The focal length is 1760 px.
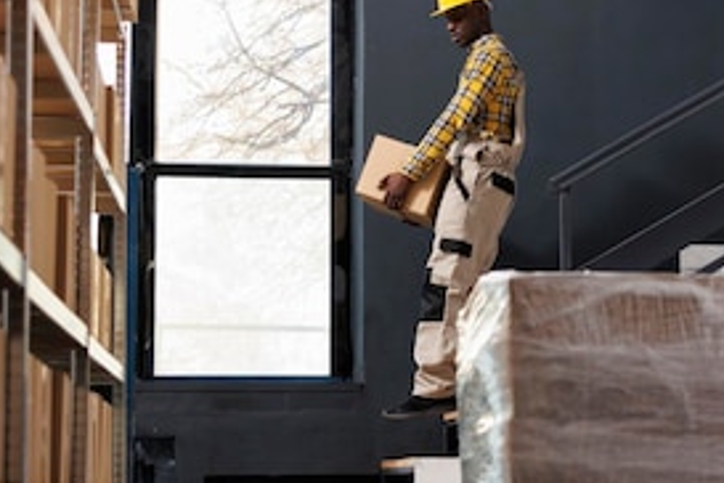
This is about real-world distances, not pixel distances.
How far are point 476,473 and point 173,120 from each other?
535 cm

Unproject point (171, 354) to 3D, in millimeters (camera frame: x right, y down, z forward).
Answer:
(-904, 537, 8479)

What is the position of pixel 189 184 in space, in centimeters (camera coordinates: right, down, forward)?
(-83, -27, 858)

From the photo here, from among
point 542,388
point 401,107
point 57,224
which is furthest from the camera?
point 401,107

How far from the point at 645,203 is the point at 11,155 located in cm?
590

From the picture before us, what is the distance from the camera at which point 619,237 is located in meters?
8.58

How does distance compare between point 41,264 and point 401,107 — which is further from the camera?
point 401,107

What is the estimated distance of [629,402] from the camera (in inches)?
126

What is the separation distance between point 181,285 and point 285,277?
0.49 meters

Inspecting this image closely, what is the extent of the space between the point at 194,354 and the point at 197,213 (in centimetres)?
68

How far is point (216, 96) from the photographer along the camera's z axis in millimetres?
8644

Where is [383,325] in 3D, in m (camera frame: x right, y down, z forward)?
(0.10, 0.39, 8.29)

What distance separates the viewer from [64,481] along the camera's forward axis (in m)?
4.00

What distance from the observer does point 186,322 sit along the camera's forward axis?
850cm

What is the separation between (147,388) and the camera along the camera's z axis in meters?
8.23

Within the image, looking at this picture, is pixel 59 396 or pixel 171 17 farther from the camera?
pixel 171 17

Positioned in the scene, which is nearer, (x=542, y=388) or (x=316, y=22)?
(x=542, y=388)

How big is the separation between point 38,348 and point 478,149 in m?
2.60

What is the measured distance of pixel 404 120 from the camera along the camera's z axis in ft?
27.8

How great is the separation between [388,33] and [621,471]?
18.2 feet

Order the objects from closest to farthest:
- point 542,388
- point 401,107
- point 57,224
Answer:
point 542,388
point 57,224
point 401,107

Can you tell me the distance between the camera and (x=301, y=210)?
8.61 meters

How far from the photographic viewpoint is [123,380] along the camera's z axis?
219 inches
